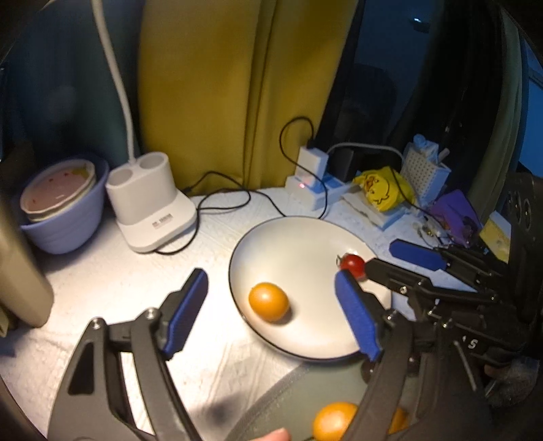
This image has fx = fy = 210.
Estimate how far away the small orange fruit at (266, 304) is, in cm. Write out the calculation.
True size ≈ 3.2 cm
Edge pixels: (256, 315), (282, 289)
Apparent size = √((282 - 256)² + (315 - 289)²) = 37 px
Distance = focal length · true size / apparent size = 210 · 3.2 / 37 = 18.2 cm
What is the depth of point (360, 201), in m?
0.346
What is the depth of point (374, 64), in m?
0.339
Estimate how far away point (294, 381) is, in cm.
13.7
